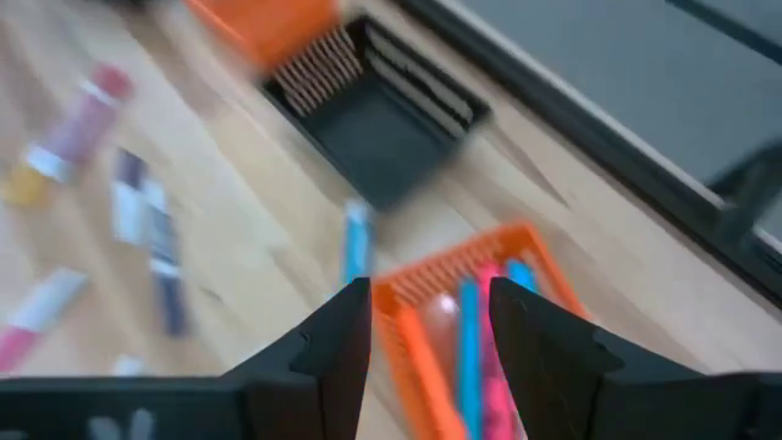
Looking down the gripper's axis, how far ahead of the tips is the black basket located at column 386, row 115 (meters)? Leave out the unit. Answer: 0.270
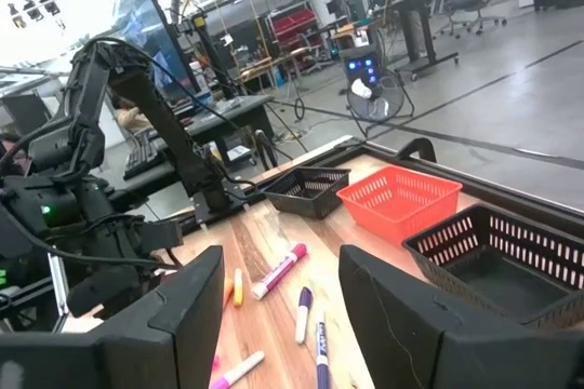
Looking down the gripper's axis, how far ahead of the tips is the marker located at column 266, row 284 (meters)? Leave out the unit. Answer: 0.336
